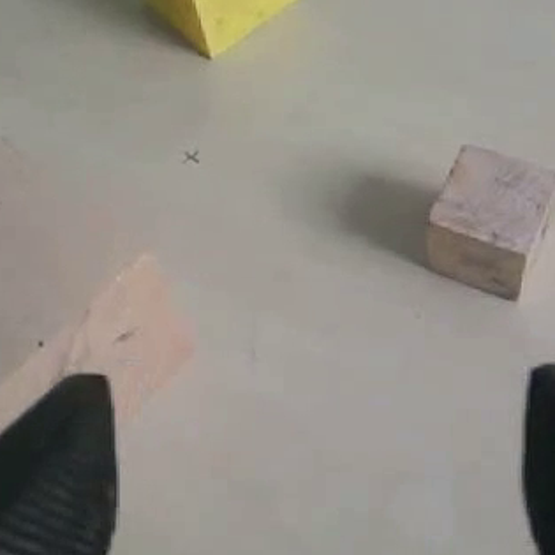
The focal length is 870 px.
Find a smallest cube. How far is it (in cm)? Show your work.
Pixel: (490, 212)
Edge pixels: (467, 283), (509, 157)
Size in pixels = √((509 - 467)² + (283 - 157)²) = 133 px
True size ≈ 5.2 cm
Distance = focal length · true size / size in pixels = 870 · 5.2 / 133 = 34.0 cm
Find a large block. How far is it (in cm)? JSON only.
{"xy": [7, 286], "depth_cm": 28.0}
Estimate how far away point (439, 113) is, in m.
0.399
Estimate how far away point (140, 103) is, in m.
0.426
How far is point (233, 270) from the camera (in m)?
0.367
